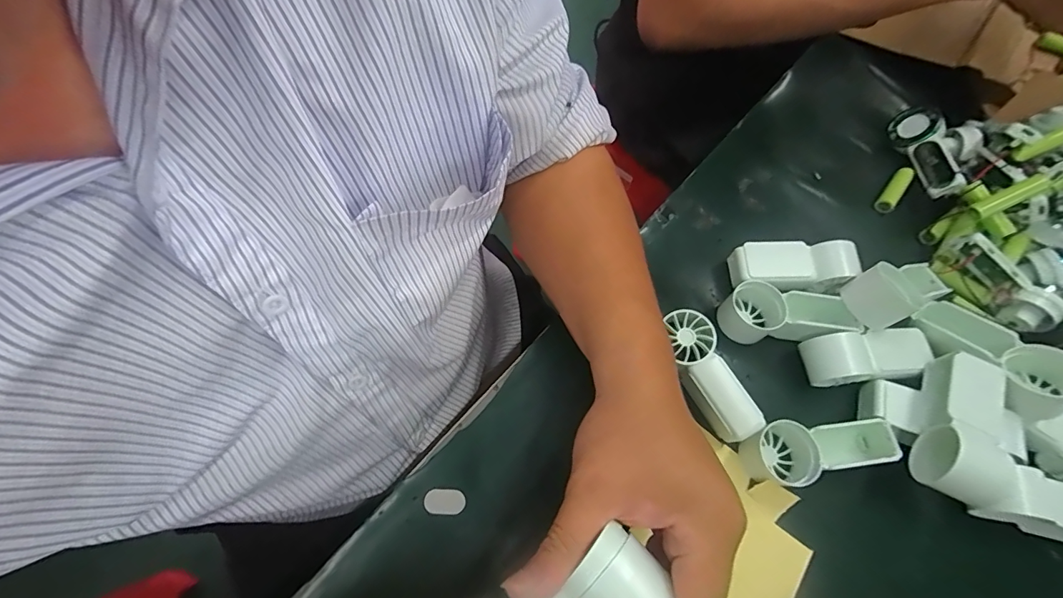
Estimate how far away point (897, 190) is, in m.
0.398
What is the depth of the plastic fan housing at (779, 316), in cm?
33.9
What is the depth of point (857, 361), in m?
0.306
